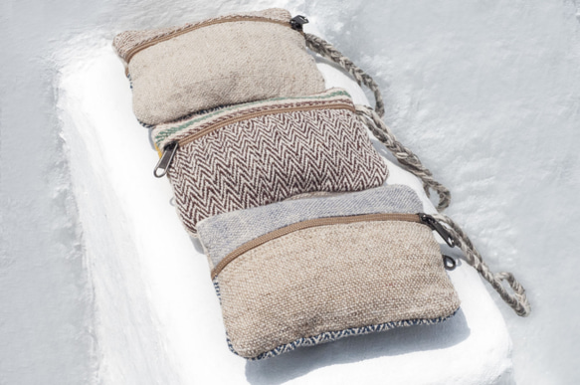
Prompt: What's the as-the-crow-flies distance from the zipper near (324, 223) to the surface at (345, 162) in cm?
Response: 6.6

Prompt: What's the range from the camera to the zipper near (324, 223) in cm?
Response: 49.1

Prompt: How far from the camera would you say the surface at (261, 317) is in cm?
Response: 46.2

Prompt: Estimate the distance between the camera and the surface at (196, 175). (in cm)
Response: 52.0

Prompt: please estimate depth for the surface at (345, 162)
(in cm)
Response: 54.5

Prompt: Tell me the distance between the camera and the surface at (170, 220). (in cm)
Response: 55.0

